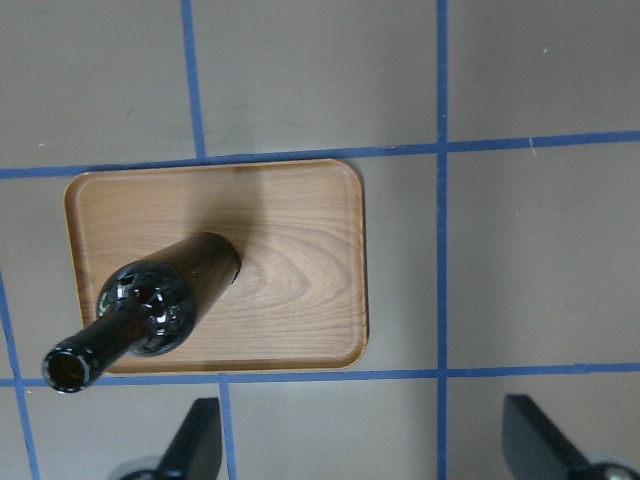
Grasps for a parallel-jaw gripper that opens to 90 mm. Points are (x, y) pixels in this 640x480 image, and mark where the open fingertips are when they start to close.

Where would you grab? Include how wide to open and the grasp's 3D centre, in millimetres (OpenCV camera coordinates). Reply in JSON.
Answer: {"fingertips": [[77, 314], [130, 368]], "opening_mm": 45, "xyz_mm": [-132, 62, 277]}

